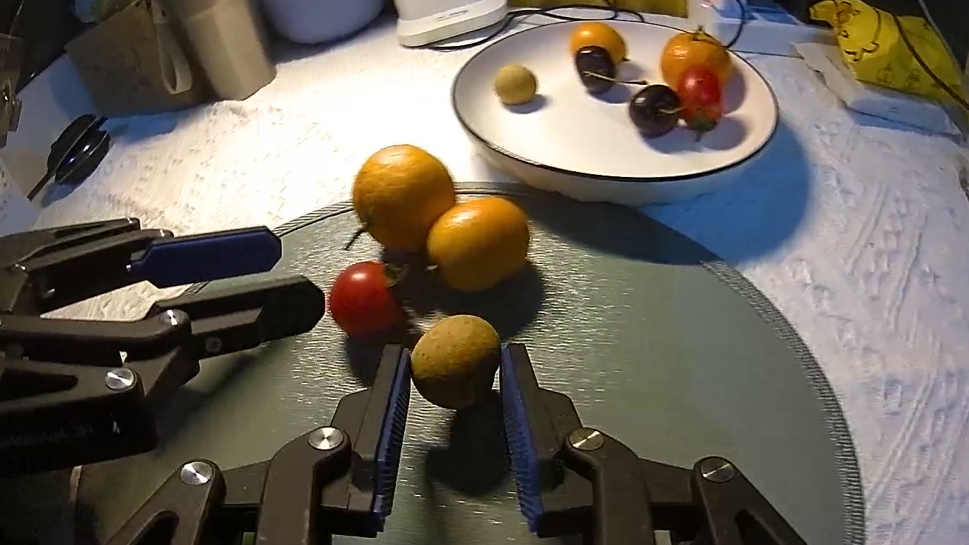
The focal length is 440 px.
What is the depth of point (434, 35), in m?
0.344
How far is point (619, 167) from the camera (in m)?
0.194
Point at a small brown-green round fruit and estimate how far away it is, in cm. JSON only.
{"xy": [457, 352], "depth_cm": 11.4}
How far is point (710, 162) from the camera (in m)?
0.182
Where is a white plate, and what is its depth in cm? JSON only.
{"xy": [571, 141], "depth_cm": 21.4}
